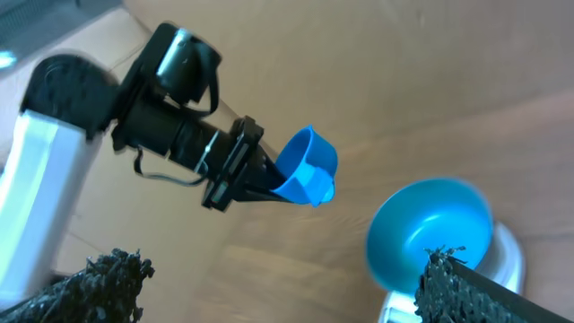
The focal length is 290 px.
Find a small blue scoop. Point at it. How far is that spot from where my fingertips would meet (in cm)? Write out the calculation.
Where the fingertips would meet: at (283, 266), depth ~ 9.5 cm
Small blue scoop: at (308, 161), depth ~ 30.4 cm
Ahead = object depth - fingertip depth = 30.4 - 9.5 = 20.9 cm
Right of the fingertips ~ 2.5 cm
Down from the fingertips ~ -3.3 cm
Straight-line distance = sqrt(ahead**2 + right**2 + down**2) = sqrt(20.9**2 + 2.5**2 + (-3.3)**2) = 21.3 cm
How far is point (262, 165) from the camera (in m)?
0.327
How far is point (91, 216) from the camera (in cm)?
82.4
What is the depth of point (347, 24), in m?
0.568
